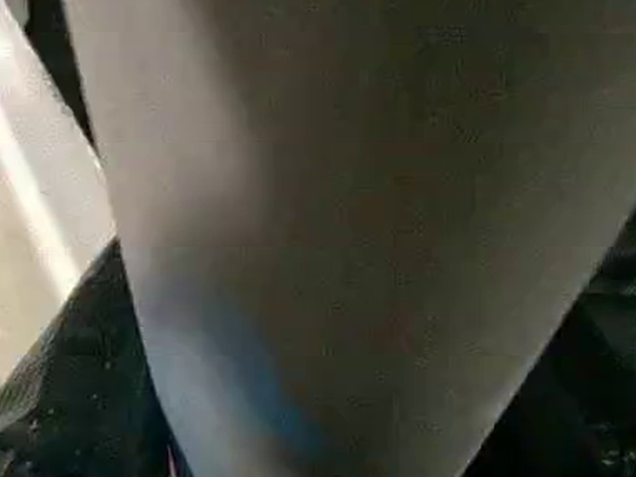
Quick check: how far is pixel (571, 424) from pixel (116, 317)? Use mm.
approx. 50 millimetres
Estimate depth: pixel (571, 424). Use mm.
approx. 71 millimetres
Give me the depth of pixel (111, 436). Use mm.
approx. 68 millimetres
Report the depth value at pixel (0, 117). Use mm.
approx. 300 millimetres
